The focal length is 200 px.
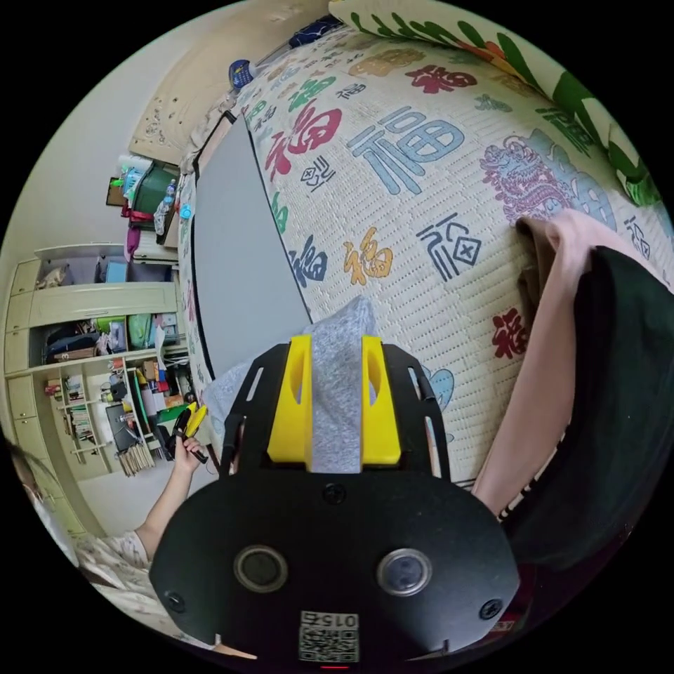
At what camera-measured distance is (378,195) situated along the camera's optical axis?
0.241 meters

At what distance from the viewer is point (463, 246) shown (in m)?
0.195

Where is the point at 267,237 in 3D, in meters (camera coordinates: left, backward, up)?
(0.155, -0.371, 0.224)

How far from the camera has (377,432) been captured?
6.7cm

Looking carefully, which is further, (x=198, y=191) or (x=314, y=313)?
(x=198, y=191)

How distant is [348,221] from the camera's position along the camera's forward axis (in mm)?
275

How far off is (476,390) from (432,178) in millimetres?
287

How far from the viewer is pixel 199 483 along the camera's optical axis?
2206 millimetres

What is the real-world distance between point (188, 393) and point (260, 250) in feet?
10.619

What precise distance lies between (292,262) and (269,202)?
0.192 metres

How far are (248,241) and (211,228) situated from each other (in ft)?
1.146

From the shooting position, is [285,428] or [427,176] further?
[427,176]

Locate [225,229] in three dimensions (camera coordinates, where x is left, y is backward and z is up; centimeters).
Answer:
(36.2, -50.0, 35.4)

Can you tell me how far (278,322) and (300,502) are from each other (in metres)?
0.359

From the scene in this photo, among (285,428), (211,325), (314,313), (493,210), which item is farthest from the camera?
(211,325)

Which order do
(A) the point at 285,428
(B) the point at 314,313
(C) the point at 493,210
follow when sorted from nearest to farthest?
(A) the point at 285,428 < (C) the point at 493,210 < (B) the point at 314,313

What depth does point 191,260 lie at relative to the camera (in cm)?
73.3

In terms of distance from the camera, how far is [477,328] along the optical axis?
20.4 centimetres

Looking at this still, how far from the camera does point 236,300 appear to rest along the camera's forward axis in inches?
18.33

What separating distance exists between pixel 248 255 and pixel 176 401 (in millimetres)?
2929

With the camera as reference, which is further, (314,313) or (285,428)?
(314,313)

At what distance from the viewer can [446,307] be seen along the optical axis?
0.222 meters

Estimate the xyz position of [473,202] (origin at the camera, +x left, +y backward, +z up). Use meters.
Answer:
(-0.166, -0.175, 0.175)
